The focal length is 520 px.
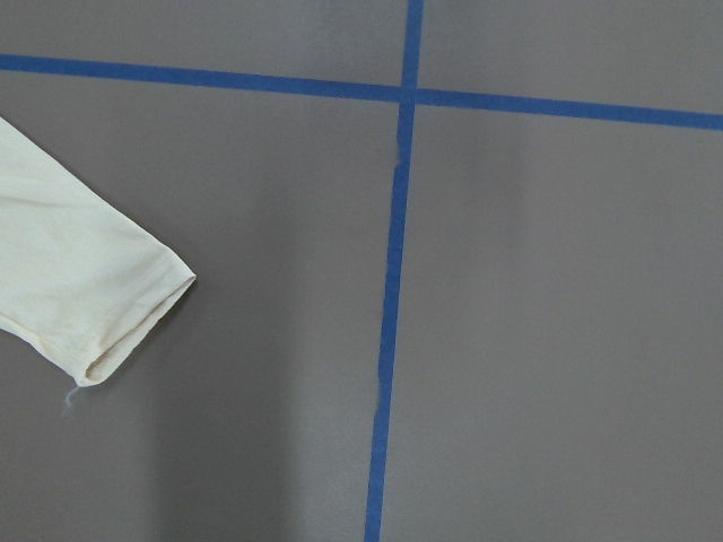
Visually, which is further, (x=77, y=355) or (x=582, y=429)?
(x=582, y=429)

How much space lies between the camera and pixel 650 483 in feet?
1.15

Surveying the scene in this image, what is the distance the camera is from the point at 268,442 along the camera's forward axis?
34.5 centimetres

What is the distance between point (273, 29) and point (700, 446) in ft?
1.31

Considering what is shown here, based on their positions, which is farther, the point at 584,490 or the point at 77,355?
the point at 584,490

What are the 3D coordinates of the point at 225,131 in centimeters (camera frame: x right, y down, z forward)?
(-9.0, -9.1, 34.3)

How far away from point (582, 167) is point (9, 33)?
388 mm

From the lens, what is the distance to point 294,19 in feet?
1.13

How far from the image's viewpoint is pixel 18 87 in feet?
1.12

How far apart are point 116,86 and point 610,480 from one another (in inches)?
16.51

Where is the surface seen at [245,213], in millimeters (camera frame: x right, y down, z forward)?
(-77, -36, 344)

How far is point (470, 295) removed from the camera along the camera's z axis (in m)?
0.35

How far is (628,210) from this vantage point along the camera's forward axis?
34.8 cm

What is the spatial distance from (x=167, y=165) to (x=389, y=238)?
0.15 meters

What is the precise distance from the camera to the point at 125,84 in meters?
0.34

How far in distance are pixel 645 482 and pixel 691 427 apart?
4.9cm

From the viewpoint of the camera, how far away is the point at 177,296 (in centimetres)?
33.1

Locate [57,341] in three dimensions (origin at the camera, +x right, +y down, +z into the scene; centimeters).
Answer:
(-19.3, 4.6, 32.9)

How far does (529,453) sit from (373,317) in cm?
13.8

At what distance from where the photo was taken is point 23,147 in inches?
13.21
